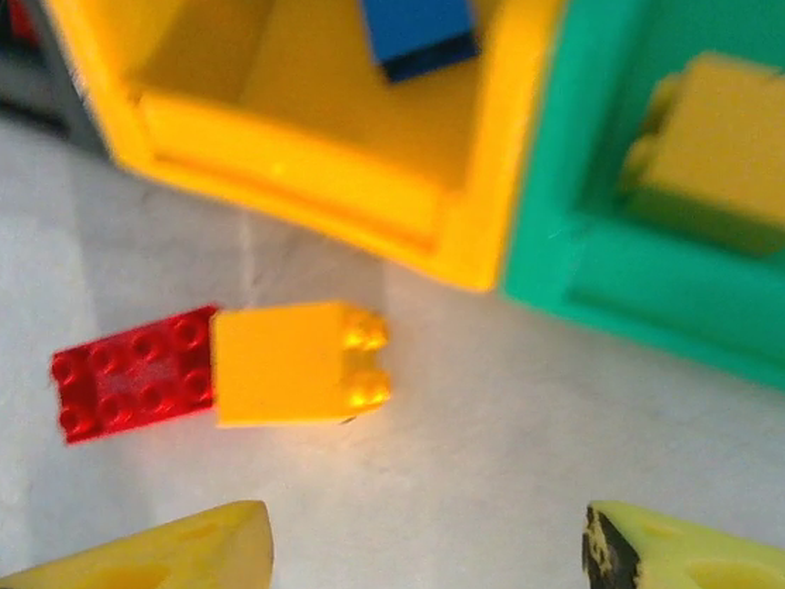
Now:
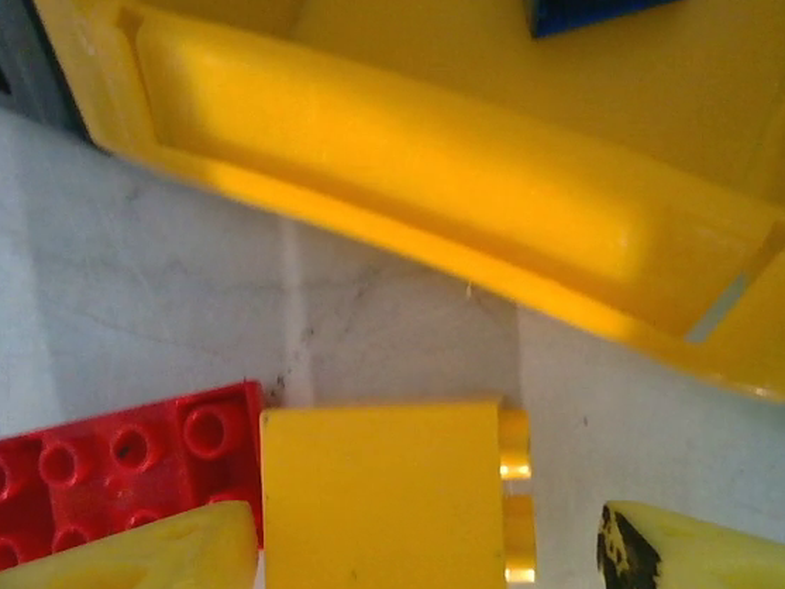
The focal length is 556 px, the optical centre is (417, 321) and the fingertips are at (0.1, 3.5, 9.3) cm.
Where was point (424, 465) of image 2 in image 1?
[299, 338]
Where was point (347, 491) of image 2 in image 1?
[258, 355]
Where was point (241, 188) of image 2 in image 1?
[208, 188]
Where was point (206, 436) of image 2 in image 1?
[185, 336]
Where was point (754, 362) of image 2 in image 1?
[462, 272]
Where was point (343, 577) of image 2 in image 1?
[256, 404]
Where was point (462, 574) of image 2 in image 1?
[318, 396]
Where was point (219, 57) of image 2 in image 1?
[186, 116]
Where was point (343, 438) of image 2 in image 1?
[255, 326]
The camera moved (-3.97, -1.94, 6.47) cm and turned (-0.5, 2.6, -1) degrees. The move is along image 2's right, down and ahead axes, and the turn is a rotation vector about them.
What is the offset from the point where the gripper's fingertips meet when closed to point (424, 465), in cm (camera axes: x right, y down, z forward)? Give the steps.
Match in image 1: (299, 338)
Lens distortion: small
Corrected for the turn = (299, 338) rotated by (0.5, -2.6, 1) degrees = (272, 331)
Shift in x = 272 - 424 = -152 px
Pixels from centre = 272 - 417 = -145 px
Depth = (focal length * move right - pixels from centre * move ahead) / shift = (556 * (-3.97) - (-145) * 6.47) / (-152) = (-2207.32 - (-938.15)) / (-152) = -1269.17 / (-152) = 8.3 cm
Right of the camera = (x - centre x) * depth / focal length = (424 - 417) * 8.3 / 556 = 0.1 cm
Down from the camera = (y - centre y) * depth / focal length = (465 - 321) * 8.3 / 556 = 2.1 cm
Offset = (right, down, depth) - fingertips = (0.1, 2.1, 8.3) - (0.1, 3.5, 9.3) = (0.0, -1.4, -1.0) cm
Between the fingers? maybe
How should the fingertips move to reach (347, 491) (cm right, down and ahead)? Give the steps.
Match in image 1: (258, 355)
Lens distortion: small
Corrected for the turn = (258, 355) rotated by (0.5, -2.6, 1) degrees = (230, 348)
Shift in y = 348 - 491 = -143 px
Pixels from centre = 348 - 321 = 27 px
Depth = (focal length * move down - pixels from centre * move ahead) / shift = (556 * (-1.94) - 27 * 6.47) / (-143) = (-1078.64 - 174.69) / (-143) = -1253.33 / (-143) = 8.8 cm
Right of the camera = (x - centre x) * depth / focal length = (347 - 417) * 8.8 / 556 = -1.1 cm
Down from the camera = (y - centre y) * depth / focal length = (491 - 321) * 8.8 / 556 = 2.7 cm
Offset = (right, down, depth) - fingertips = (-1.1, 2.7, 8.8) - (0.1, 3.5, 9.3) = (-1.2, -0.8, -0.5) cm
Between the fingers? yes
